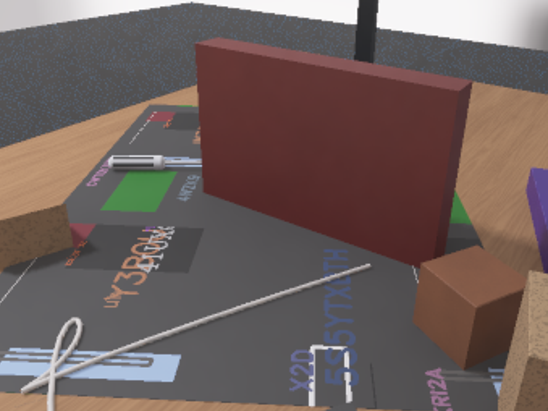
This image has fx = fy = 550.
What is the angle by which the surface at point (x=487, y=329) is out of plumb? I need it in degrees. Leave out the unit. 0
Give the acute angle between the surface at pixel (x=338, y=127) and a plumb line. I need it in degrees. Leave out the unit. 0
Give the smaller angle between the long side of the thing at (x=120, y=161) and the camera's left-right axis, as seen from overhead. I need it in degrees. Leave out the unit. 0
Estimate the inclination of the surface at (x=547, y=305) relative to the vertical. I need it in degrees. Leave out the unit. 90
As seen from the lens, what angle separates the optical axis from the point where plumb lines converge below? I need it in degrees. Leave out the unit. 61
